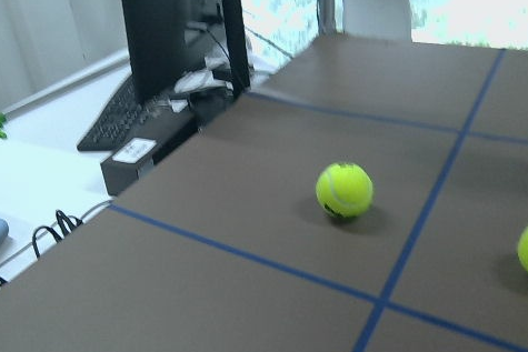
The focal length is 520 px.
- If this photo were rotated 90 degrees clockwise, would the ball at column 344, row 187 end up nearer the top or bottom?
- Bottom
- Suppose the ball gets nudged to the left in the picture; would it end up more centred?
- Yes
